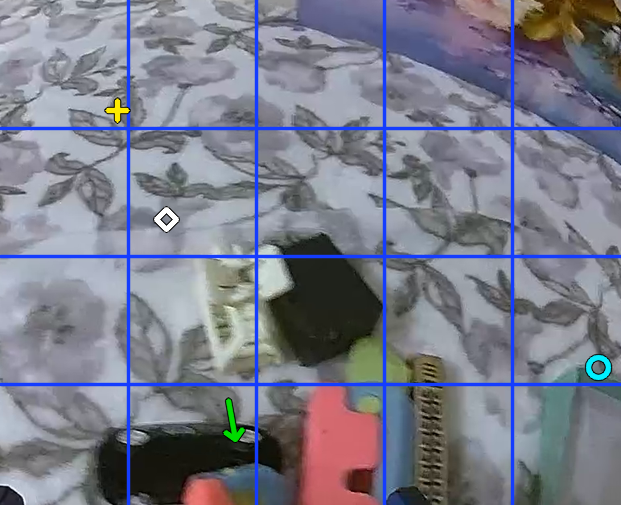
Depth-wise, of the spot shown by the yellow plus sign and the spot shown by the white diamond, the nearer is the spot shown by the white diamond.
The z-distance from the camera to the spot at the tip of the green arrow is 18 centimetres.
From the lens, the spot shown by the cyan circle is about 27 centimetres away.
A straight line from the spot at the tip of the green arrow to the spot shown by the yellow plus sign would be 25 centimetres long.
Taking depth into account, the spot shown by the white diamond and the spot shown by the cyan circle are 28 centimetres apart.
